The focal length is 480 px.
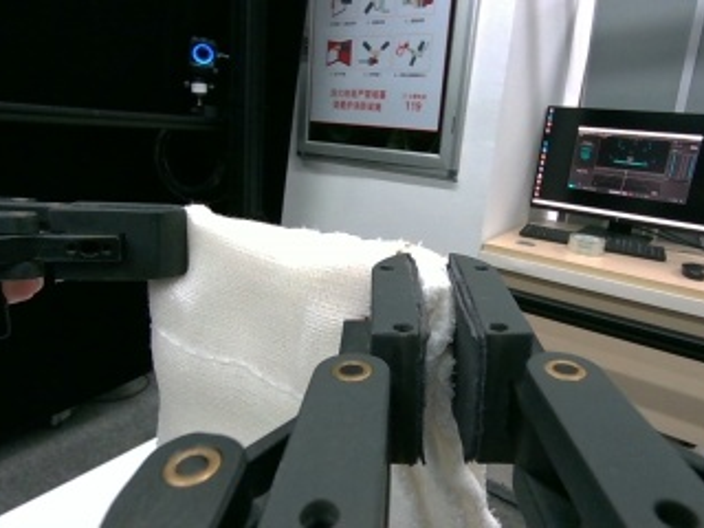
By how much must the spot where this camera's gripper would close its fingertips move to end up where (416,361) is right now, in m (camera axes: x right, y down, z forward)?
(-0.007, 0.010, -0.034)

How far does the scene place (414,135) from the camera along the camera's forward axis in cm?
146.2

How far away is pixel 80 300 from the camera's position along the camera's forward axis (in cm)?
156.4

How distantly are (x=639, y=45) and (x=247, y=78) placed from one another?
1.34 m

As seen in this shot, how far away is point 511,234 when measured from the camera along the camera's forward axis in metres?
1.54

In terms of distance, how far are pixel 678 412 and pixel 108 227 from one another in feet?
4.80

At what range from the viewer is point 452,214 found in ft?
4.74

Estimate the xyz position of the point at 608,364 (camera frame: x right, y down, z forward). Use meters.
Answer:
(0.723, 0.282, 1.291)

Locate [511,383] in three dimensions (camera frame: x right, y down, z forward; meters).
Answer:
(0.026, 0.020, 0.076)

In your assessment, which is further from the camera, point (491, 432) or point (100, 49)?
point (100, 49)

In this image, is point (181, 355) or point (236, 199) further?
point (236, 199)

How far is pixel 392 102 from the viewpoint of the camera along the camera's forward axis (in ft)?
4.88

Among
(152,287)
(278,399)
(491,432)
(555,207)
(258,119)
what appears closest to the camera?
(491,432)

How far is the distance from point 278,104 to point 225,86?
0.17m

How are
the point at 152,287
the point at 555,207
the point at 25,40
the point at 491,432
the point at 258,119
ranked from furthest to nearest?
the point at 555,207 → the point at 258,119 → the point at 25,40 → the point at 152,287 → the point at 491,432

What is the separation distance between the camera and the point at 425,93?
1.42 m

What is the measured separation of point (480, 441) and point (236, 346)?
102 millimetres

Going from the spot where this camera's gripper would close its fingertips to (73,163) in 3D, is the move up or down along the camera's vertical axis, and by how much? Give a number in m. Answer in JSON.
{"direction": "up", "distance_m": 0.268}

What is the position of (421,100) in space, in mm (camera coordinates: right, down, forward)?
(211, -494, 1428)

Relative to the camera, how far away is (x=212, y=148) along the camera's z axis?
5.235ft

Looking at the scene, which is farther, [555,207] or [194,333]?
[555,207]

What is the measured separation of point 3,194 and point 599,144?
170.2 centimetres

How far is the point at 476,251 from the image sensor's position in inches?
55.94

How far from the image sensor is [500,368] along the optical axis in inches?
2.99

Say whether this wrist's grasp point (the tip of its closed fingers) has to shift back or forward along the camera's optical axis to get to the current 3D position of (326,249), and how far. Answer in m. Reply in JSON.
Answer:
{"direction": "forward", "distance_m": 0.037}

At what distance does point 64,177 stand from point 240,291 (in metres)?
1.35

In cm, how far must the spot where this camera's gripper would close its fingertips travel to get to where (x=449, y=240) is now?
138.4
